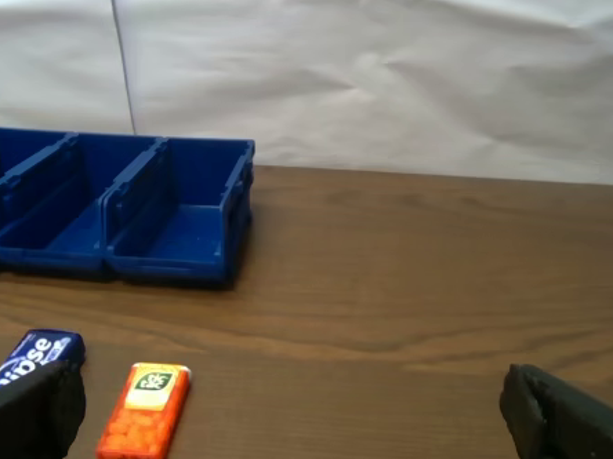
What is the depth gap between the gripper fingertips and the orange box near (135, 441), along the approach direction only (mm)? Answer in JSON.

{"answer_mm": 90}

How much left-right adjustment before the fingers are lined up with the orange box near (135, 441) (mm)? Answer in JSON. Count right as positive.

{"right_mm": -92}

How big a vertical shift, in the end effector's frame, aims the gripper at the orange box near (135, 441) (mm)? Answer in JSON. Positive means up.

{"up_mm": -151}

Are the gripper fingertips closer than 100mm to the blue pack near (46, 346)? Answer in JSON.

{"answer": false}

